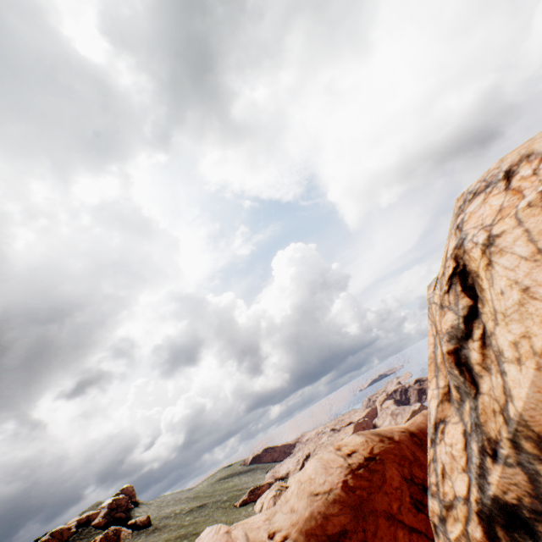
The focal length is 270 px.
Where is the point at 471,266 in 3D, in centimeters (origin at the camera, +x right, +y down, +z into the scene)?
(581, -14, 787)

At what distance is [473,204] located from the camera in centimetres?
830

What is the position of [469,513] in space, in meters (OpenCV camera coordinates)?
(5.15, 6.29, 7.02)

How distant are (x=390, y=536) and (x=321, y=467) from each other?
12.8ft

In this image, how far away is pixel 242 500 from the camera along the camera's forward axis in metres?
77.0

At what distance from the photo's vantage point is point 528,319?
19.5 ft

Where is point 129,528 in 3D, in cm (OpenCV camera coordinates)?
(-3628, 6596, 6931)

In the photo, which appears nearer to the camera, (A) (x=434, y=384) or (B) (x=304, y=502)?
(A) (x=434, y=384)

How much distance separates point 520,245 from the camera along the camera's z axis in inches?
243

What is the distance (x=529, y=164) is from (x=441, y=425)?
7903 millimetres

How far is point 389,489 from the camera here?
12.5 meters

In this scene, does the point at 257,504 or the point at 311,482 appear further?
the point at 257,504

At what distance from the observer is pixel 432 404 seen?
9500mm

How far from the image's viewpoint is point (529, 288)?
233 inches

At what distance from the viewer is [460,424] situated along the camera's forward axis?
795cm

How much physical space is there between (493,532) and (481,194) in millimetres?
8688

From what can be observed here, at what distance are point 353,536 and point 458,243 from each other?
12693 millimetres

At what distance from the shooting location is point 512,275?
6.34 m

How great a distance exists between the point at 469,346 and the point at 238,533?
15.2 meters

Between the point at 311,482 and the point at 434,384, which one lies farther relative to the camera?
the point at 311,482

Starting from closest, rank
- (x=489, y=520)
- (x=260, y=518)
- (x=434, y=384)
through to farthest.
(x=489, y=520), (x=434, y=384), (x=260, y=518)

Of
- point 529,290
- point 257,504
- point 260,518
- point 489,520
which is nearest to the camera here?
point 529,290

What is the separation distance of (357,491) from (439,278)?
34.6 feet
